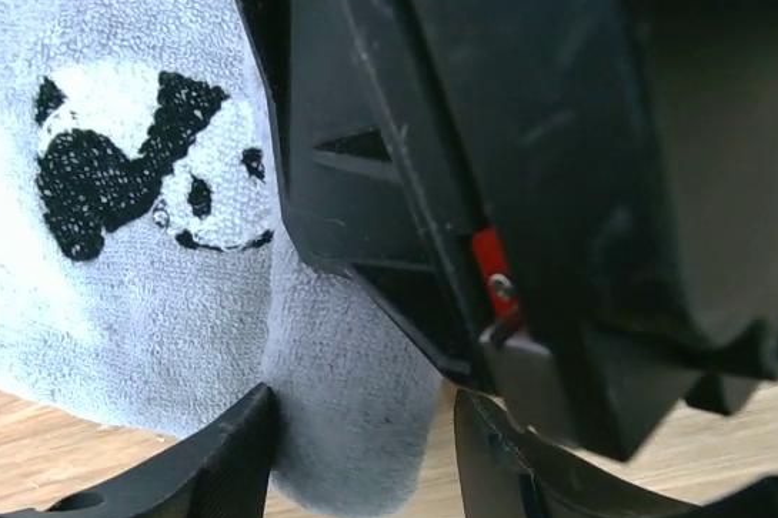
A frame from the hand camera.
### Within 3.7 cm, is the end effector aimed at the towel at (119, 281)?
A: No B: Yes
A

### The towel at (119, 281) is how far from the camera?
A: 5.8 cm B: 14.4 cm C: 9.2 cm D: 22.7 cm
B

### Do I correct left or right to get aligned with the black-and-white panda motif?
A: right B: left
B

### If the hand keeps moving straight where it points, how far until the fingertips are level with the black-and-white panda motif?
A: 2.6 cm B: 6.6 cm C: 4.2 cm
C

